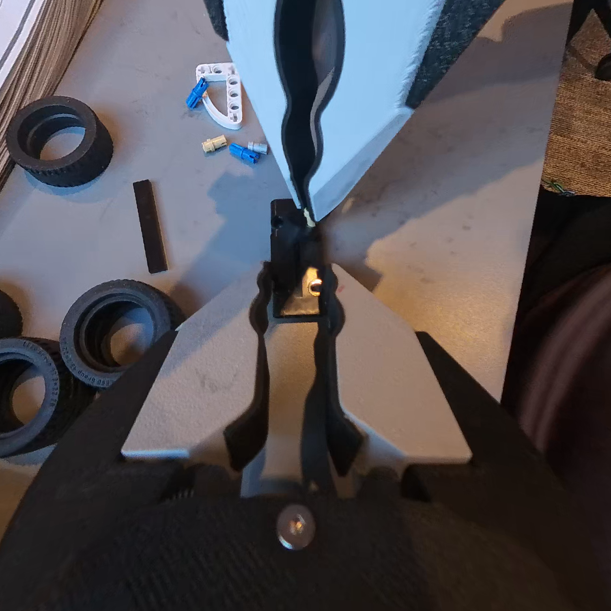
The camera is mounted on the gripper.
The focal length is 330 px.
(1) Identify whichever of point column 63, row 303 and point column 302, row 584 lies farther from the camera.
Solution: Point column 63, row 303
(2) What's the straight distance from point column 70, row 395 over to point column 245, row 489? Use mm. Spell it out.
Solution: Seventy-seven millimetres
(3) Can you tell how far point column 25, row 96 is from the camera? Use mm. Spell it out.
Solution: One hundred fifty-eight millimetres
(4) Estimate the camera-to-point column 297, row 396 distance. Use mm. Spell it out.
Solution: One hundred forty-three millimetres
